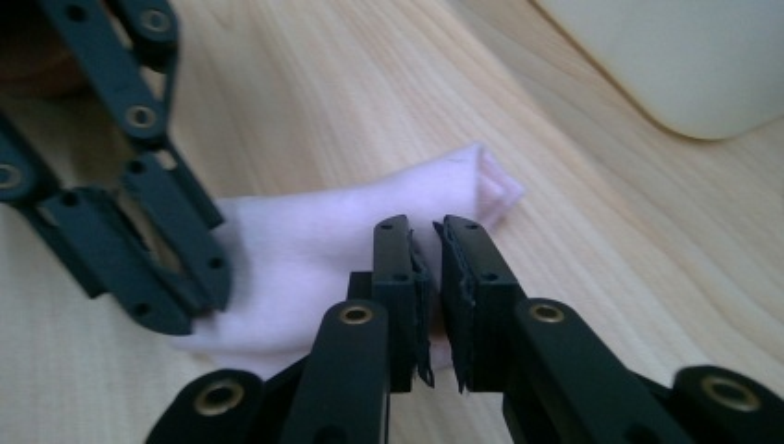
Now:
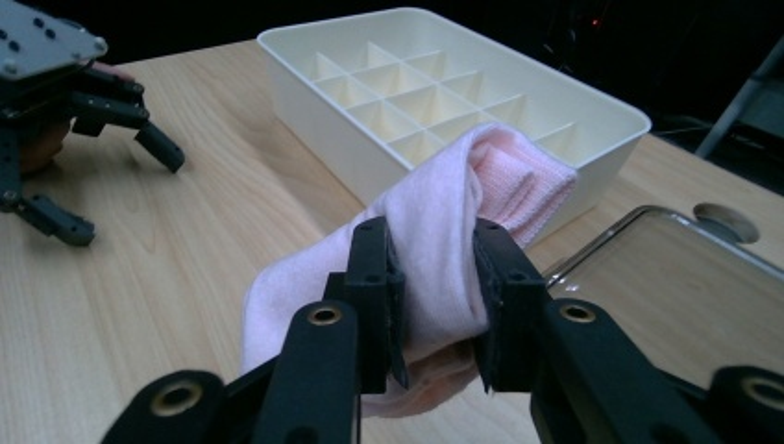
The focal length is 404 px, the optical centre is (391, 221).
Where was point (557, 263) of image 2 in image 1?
out of view
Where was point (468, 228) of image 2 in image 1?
moved
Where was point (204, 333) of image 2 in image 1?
[307, 150]
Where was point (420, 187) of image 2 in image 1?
moved
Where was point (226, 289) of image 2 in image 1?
[337, 94]
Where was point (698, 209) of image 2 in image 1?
out of view
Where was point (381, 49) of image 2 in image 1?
out of view
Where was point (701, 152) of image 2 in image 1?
out of view
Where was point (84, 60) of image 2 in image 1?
out of view
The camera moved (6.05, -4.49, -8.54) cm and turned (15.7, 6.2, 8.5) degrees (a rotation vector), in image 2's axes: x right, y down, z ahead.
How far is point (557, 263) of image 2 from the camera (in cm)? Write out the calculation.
Same point in image 1: out of view, so can't triangulate
Estimated depth ≈ 29.1 cm
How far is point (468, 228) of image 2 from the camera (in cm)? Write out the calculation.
Same point in image 1: it moved, so can't triangulate
Estimated depth ≈ 8.4 cm
